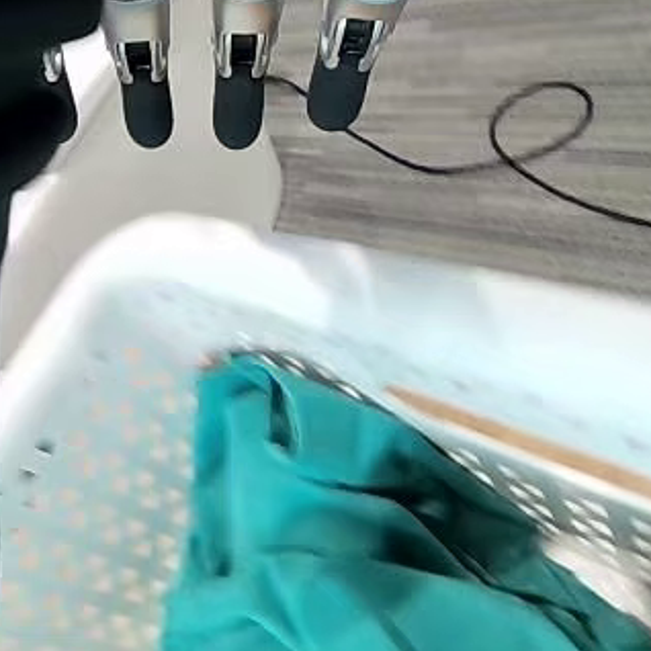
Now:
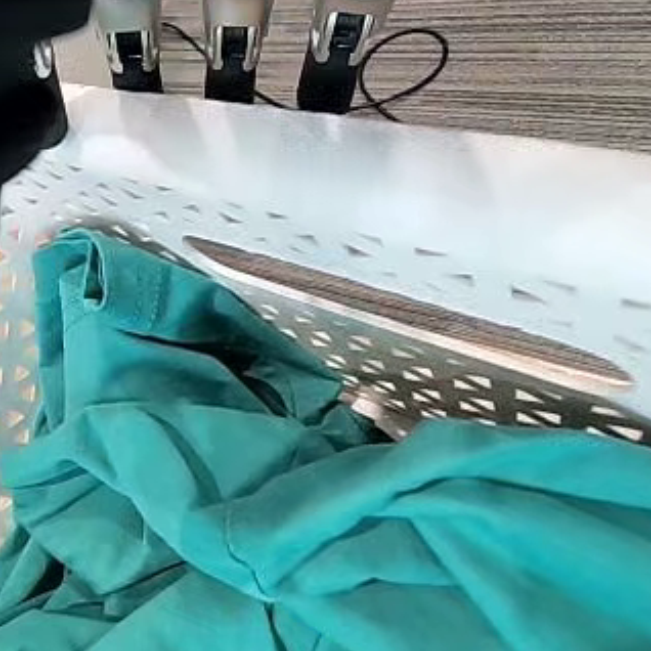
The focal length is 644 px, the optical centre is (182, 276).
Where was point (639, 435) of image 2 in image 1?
out of view
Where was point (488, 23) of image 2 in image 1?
[639, 77]
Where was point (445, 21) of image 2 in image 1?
[588, 75]
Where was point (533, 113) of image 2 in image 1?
out of view
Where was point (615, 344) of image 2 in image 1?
out of view
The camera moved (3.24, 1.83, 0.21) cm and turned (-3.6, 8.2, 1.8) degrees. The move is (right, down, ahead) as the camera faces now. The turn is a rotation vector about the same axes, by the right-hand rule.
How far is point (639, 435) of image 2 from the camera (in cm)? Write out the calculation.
Match in image 1: out of view, so can't triangulate
Depth ~ 14.0 cm
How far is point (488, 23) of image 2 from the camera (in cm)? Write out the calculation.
Match in image 1: (639, 77)
Lens distortion: small
With the camera's turn undone = (639, 77) rotated by (3.6, -8.2, -1.8) degrees = (514, 38)
Parallax in x = 514 - 488 = 26 px
Pixels from centre = 514 - 182 = 332 px
Depth = (focal length * move right - pixels from centre * move ahead) / parallax = (644 * 3.24 - 332 * 0.21) / 26 = (2086.56 - 69.72) / 26 = 2016.84 / 26 = 77.6 cm
